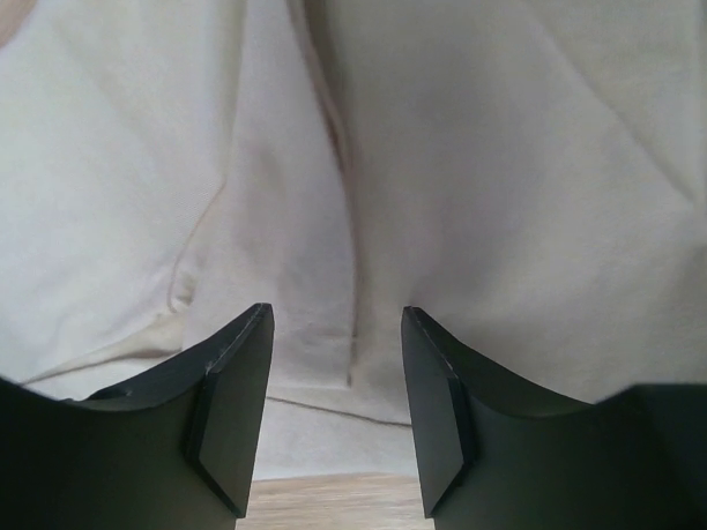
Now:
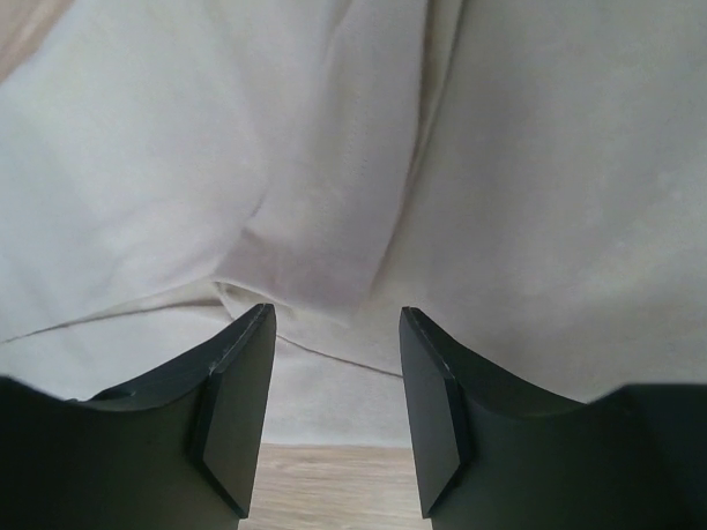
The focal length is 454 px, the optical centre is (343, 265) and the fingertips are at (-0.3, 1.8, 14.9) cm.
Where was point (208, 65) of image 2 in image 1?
[112, 135]
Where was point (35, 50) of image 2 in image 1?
out of view
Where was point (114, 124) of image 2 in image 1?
[34, 192]
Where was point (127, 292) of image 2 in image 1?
[73, 349]
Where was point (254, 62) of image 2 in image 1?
[152, 132]
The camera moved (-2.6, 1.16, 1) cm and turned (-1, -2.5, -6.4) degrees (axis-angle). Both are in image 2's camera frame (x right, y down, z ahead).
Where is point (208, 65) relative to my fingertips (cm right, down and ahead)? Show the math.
Match in image 1: (112, 135)
Lens distortion: small
Without the rotation = (112, 135) rotated by (1, 2.5, 6.4) degrees = (151, 106)
Shift in x = 151 - 208 = -57 px
Pixels from centre = 151 - 343 = -192 px
Depth = (focal length * move right - pixels from centre * move ahead) / shift = (454 * (-2.6) - (-192) * 1) / (-57) = (-1180.4 - (-192)) / (-57) = -988.4 / (-57) = 17.3 cm
Right of the camera = (x - centre x) * depth / focal length = (208 - 343) * 17.3 / 454 = -5.1 cm
Down from the camera = (y - centre y) * depth / focal length = (65 - 265) * 17.3 / 454 = -7.6 cm
Offset = (right, down, depth) - fingertips = (-5.1, -7.6, 17.3) - (-0.3, 1.8, 14.9) = (-4.8, -9.4, 2.4) cm
Between the fingers? no
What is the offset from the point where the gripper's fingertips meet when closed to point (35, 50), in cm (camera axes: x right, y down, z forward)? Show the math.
Match in image 1: out of view, so can't triangulate
Depth: about 22.0 cm
Right of the camera: about -15.2 cm
Down from the camera: about -10.6 cm
Offset = (right, down, depth) - fingertips = (-15.2, -10.6, 22.0) - (-0.3, 1.8, 14.9) = (-14.9, -12.4, 7.1) cm
Between the fingers? no
